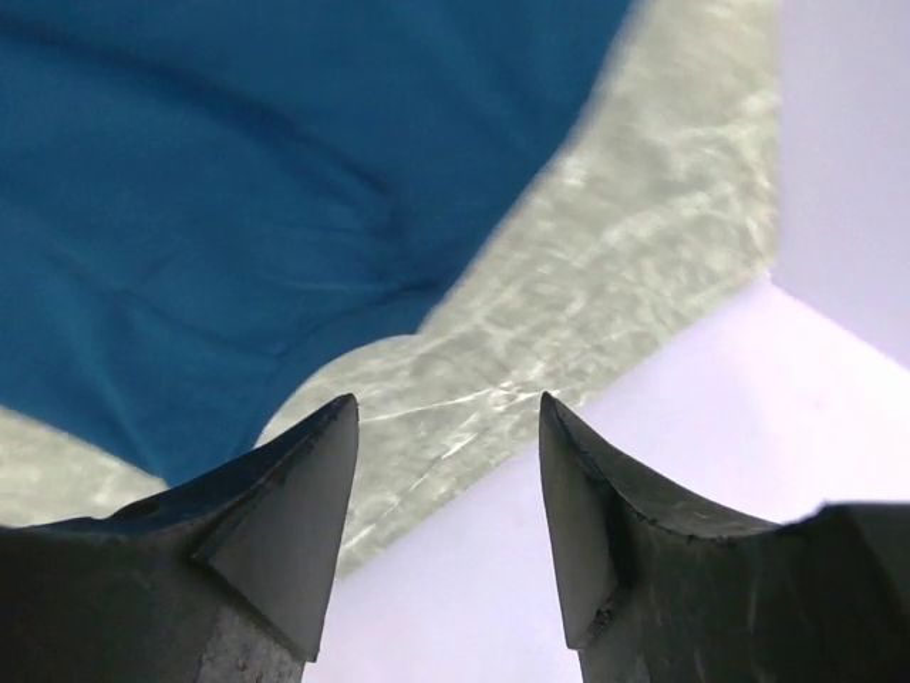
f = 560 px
(1) gap between jaw tips and the blue cloth at (x=250, y=185) in cm?
Solution: roughly 15.2 cm
